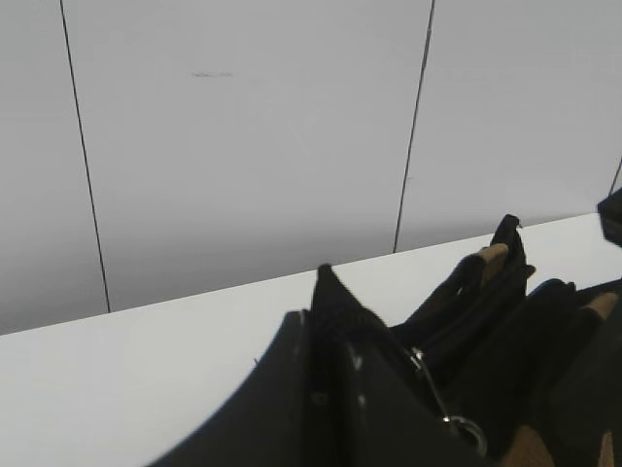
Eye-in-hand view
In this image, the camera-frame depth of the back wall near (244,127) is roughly 55.1 centimeters.
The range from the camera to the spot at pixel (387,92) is 59.7 centimeters.
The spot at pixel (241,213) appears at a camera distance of 59.8 centimeters.
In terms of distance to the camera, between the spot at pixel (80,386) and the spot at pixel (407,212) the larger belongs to the spot at pixel (407,212).
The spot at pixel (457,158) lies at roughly 68.2 centimeters from the camera.
